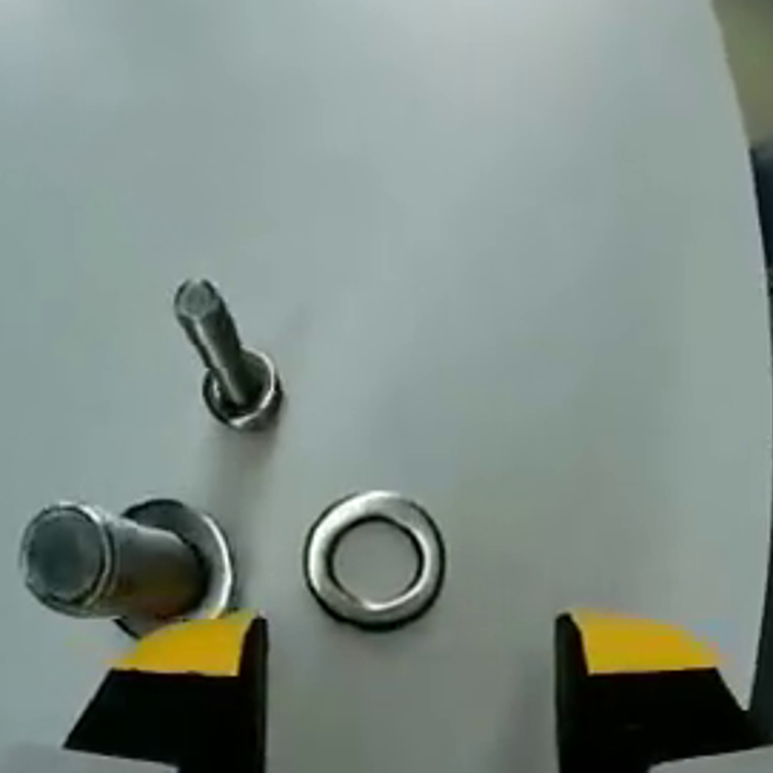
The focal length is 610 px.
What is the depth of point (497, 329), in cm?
17.9
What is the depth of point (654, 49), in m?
0.243
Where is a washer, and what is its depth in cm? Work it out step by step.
Pixel: (360, 509)
Endpoints: (306, 560), (443, 560)
Size in the image = 443 - 306 = 137 px
Physical size ~ 3.5 cm
Distance = focal length * physical size / size in the image = 610 * 3.5 / 137 = 15.6 cm
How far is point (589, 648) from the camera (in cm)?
9.3
